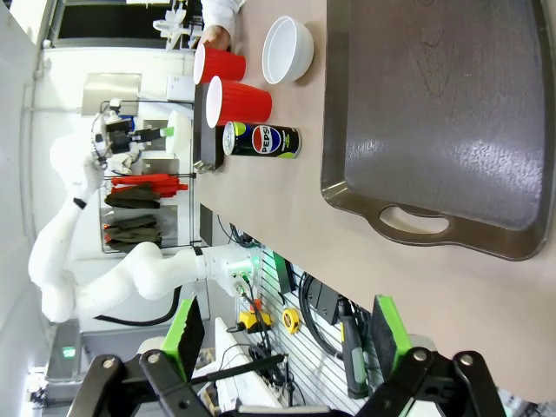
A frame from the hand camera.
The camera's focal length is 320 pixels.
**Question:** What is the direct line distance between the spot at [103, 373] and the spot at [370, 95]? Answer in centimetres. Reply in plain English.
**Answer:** Straight-line distance, the spot at [103, 373] to the spot at [370, 95]: 36.4 centimetres.

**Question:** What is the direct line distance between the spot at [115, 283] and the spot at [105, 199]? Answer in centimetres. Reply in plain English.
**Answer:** Straight-line distance, the spot at [115, 283] to the spot at [105, 199]: 340.5 centimetres.

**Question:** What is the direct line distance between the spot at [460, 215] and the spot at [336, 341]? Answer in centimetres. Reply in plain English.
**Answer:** Straight-line distance, the spot at [460, 215] to the spot at [336, 341]: 51.1 centimetres.

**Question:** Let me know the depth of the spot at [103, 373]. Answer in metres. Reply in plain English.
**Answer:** The spot at [103, 373] sits 0.083 metres from the camera.

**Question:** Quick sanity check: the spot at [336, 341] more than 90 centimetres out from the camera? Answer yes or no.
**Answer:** no

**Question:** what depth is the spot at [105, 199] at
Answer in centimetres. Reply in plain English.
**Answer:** The range from the camera to the spot at [105, 199] is 367.6 centimetres.

